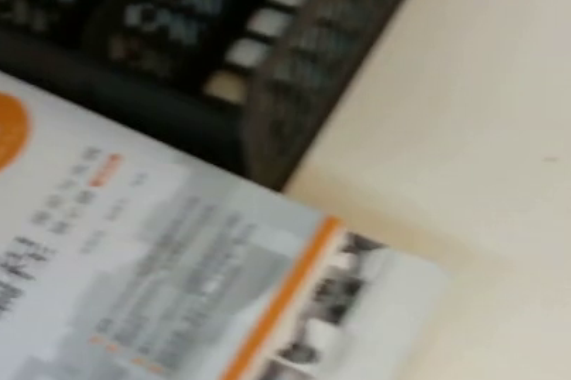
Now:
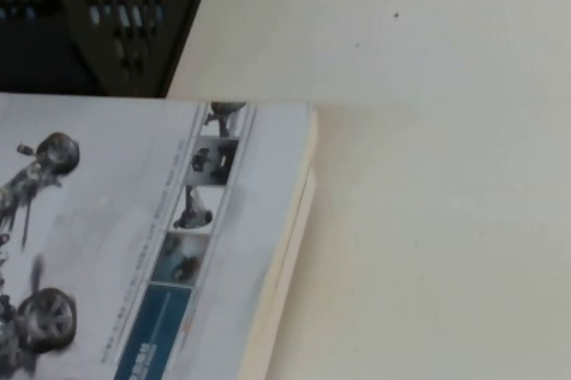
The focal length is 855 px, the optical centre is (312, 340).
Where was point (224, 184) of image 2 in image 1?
[337, 324]
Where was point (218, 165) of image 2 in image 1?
[337, 302]
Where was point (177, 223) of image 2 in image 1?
[281, 353]
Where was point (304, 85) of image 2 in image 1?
[435, 212]
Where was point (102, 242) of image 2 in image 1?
[203, 345]
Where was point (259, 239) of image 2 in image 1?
out of view
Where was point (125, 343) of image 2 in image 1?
out of view
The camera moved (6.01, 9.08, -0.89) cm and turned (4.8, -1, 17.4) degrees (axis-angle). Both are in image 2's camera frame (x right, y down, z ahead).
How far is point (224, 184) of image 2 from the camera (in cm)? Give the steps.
Same point in image 1: (337, 324)
Lens distortion: small
Without the rotation = (337, 324) rotated by (-4.8, 1, -17.4) degrees = (357, 386)
Parallax in y = 386 - 184 = 202 px
Pixels from centre = 386 - 340 = 46 px
Depth = (focal length * move down - pixels from centre * move ahead) / parallax = (855 * 9.08 - 46 * (-0.89)) / 202 = (7763.4 - (-40.94)) / 202 = 7804.34 / 202 = 38.6 cm
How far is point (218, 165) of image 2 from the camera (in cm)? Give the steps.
Same point in image 1: (337, 302)
Lens distortion: small
Without the rotation = (337, 302) rotated by (-4.8, 1, -17.4) degrees = (350, 365)
Parallax in y = 365 - 165 = 200 px
Pixels from centre = 365 - 340 = 25 px
Depth = (focal length * move down - pixels from centre * move ahead) / parallax = (855 * 9.08 - 25 * (-0.89)) / 200 = (7763.4 - (-22.25)) / 200 = 7785.65 / 200 = 38.9 cm
